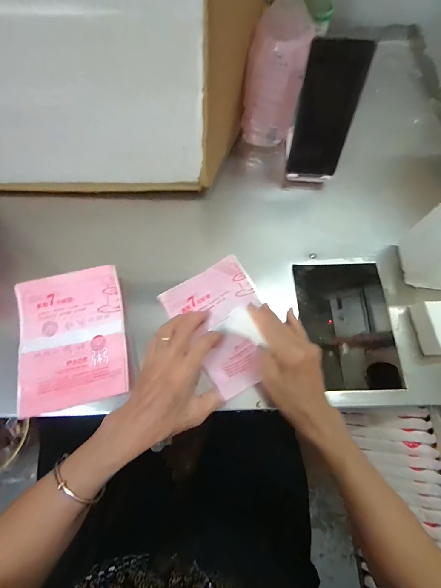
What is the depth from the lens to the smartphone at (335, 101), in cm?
38.9
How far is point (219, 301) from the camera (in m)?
0.348
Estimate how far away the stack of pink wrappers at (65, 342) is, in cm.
33.9
